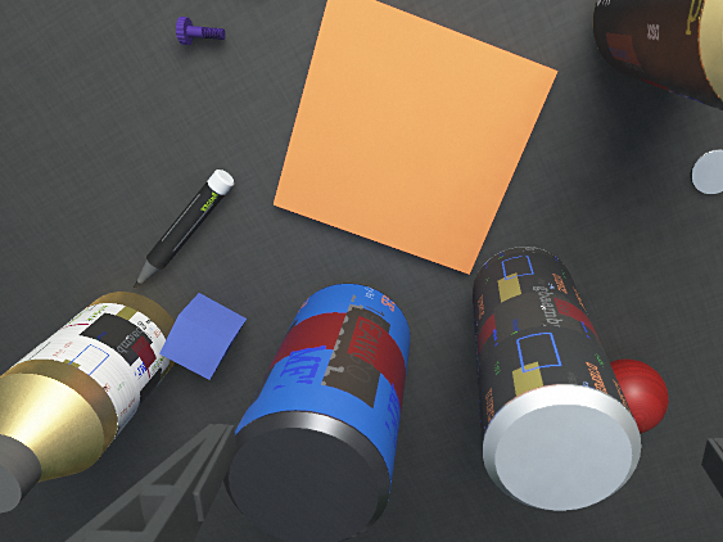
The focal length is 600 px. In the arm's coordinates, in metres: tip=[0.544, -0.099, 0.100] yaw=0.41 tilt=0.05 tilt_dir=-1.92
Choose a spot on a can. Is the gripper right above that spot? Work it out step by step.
Can: pixel (547, 387)
Where the gripper would land: (460, 213)
Error right in the picture ~ 0.028 m
Error up in the picture ~ -0.018 m
Picture right, in the arm's axes = (cos(yaw), sin(yaw)) = (cos(0.41), sin(0.41)) = (0.917, 0.399)
Picture up, in the arm's axes = (-sin(yaw), cos(yaw)) = (-0.399, 0.917)
Move = error right * picture right + error up * picture up = 0.028 * (0.917, 0.399) + (-0.018) * (-0.399, 0.917) = (0.033, -0.005) m
Goal = tip + move = (0.544, -0.099) + (0.033, -0.005) = (0.577, -0.104) m
Length of the move = sqrt(0.033**2 + (-0.005)**2) = 0.033 m
Lined up (within 0.02 m)? 0.033 >= 0.02, so no
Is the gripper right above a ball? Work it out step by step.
Ball: pixel (642, 392)
Where the gripper would land: (460, 213)
Error right in the picture ~ 0.095 m
Error up in the picture ~ -0.082 m
Picture right, in the arm's axes = (cos(yaw), sin(yaw)) = (cos(0.41), sin(0.41)) = (0.917, 0.399)
Picture up, in the arm's axes = (-sin(yaw), cos(yaw)) = (-0.399, 0.917)
Move = error right * picture right + error up * picture up = 0.095 * (0.917, 0.399) + (-0.082) * (-0.399, 0.917) = (0.120, -0.037) m
Goal = tip + move = (0.544, -0.099) + (0.120, -0.037) = (0.664, -0.136) m
Length of the move = sqrt(0.120**2 + (-0.037)**2) = 0.126 m
Lined up (within 0.02 m)? 0.126 >= 0.02, so no
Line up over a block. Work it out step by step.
Block: pixel (202, 335)
Where the gripper would land: (460, 213)
Error right in the picture ~ -0.134 m
Error up in the picture ~ -0.065 m
Picture right, in the arm's axes = (cos(yaw), sin(yaw)) = (cos(0.41), sin(0.41)) = (0.917, 0.399)
Picture up, in the arm's axes = (-sin(yaw), cos(yaw)) = (-0.399, 0.917)
Move = error right * picture right + error up * picture up = -0.134 * (0.917, 0.399) + (-0.065) * (-0.399, 0.917) = (-0.097, -0.113) m
Goal = tip + move = (0.544, -0.099) + (-0.097, -0.113) = (0.447, -0.212) m
Length of the move = sqrt((-0.097)**2 + (-0.113)**2) = 0.149 m
Already lined up (within 0.02 m)? 0.149 >= 0.02, so no
